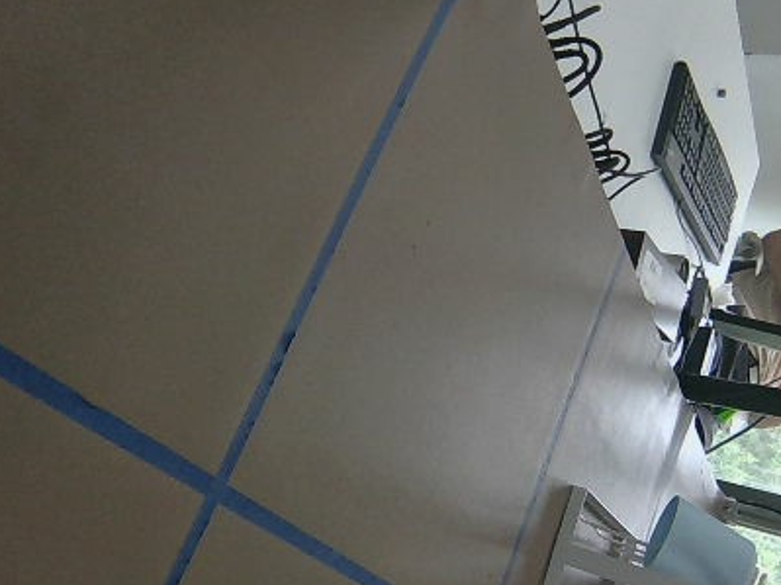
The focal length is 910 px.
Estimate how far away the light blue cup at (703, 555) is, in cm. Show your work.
Actual size ≈ 6.0 cm
Edges: (694, 582), (716, 520)
Size in the image = √((716 − 694)² + (582 − 520)²) = 66 px
Depth = focal length × actual size / size in the image = 910 × 6.0 / 66 = 82.7 cm
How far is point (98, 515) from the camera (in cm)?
37.9
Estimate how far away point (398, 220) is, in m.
0.54
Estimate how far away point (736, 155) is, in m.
1.61
